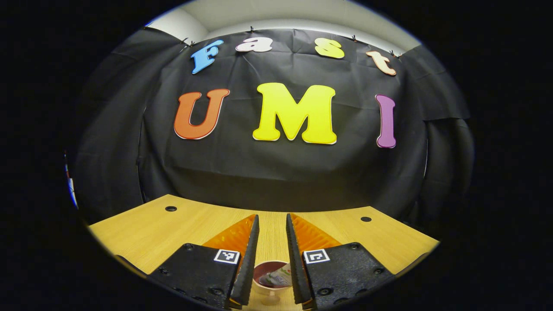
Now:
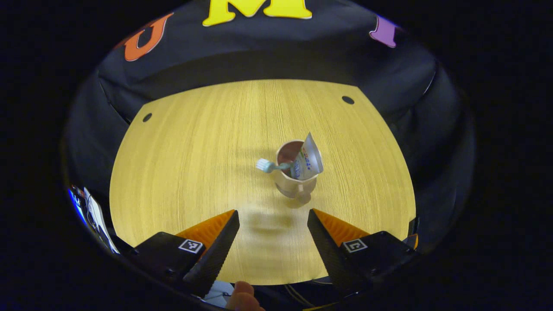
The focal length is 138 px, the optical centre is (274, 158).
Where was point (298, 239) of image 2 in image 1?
hidden
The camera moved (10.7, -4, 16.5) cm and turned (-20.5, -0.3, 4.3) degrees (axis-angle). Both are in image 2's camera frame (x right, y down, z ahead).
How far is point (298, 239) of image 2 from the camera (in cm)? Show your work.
Match in image 1: hidden, so can't triangulate
Estimated depth ≈ 21.5 cm
